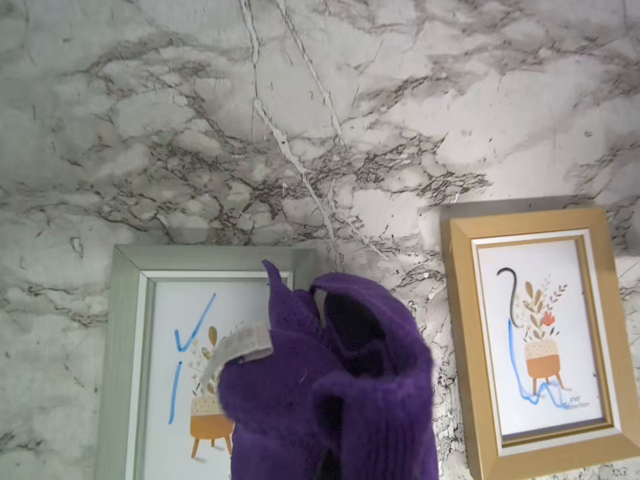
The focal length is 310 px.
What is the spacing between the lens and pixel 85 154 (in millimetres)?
262

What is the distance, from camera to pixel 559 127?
0.866ft

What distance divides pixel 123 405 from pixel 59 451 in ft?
0.196

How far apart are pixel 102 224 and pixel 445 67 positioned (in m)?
0.302

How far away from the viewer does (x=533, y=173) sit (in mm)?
260

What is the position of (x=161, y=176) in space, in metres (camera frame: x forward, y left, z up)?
(0.260, 0.121, 0.046)

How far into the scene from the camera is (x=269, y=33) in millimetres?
270

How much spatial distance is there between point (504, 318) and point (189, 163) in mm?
277

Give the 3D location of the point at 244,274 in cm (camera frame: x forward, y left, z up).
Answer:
(24.3, 5.5, -2.4)

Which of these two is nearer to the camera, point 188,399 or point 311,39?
point 188,399

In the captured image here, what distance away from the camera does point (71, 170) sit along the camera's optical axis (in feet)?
0.854

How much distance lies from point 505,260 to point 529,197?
0.201ft

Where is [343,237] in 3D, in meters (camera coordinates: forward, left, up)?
(0.254, -0.020, 0.002)

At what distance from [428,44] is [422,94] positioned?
0.144 ft

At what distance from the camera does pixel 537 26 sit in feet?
0.894

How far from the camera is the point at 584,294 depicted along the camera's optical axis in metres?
0.240

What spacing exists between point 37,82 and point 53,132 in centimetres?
3.9

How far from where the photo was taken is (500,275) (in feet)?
0.798

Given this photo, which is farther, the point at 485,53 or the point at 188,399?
the point at 485,53

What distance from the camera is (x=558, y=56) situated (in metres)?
0.270
